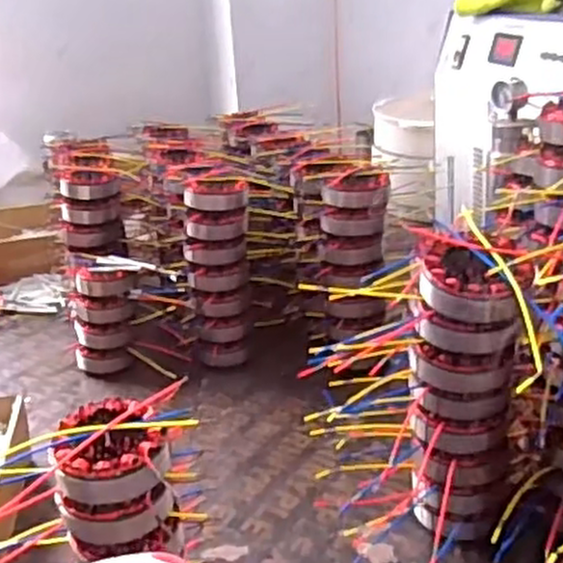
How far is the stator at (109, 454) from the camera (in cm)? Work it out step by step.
Edge pixels: (50, 452), (169, 452)
Actual span ~ 8.9 cm
Span in the image = 169 - 50 = 119 px
Focal length ~ 760 px
Distance from the camera = focal length * actual span / span in the image = 760 * 8.9 / 119 = 56.8 cm
